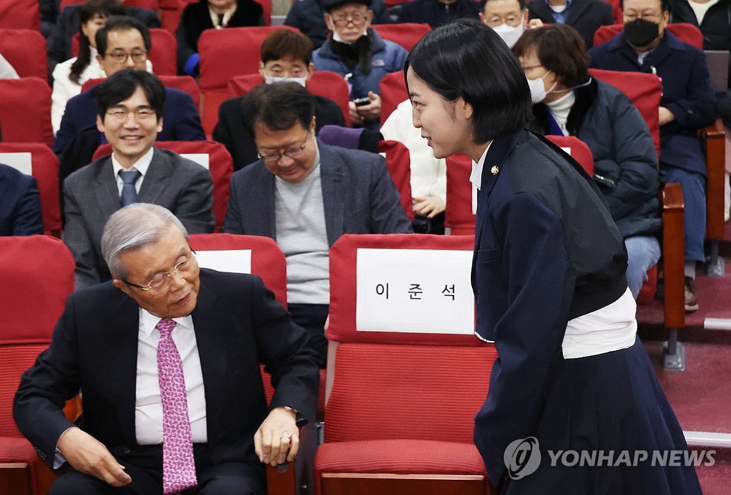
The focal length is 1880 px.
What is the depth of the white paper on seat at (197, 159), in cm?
633.6
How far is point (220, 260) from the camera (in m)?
4.531
